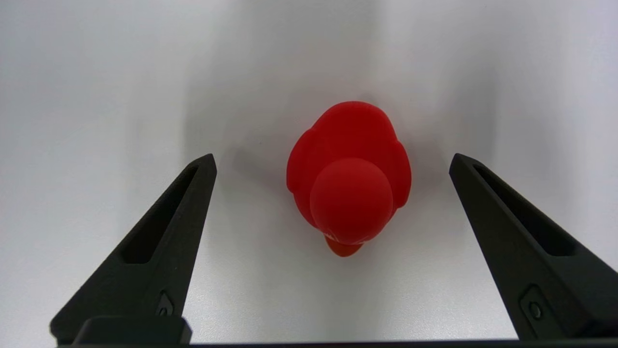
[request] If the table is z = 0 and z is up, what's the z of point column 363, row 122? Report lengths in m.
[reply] 0.023
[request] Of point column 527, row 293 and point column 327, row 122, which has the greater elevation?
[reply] point column 527, row 293
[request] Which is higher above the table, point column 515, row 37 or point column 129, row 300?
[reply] point column 129, row 300
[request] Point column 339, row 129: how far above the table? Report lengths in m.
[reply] 0.023
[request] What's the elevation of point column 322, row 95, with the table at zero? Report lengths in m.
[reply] 0.000
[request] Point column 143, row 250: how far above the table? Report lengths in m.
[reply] 0.056
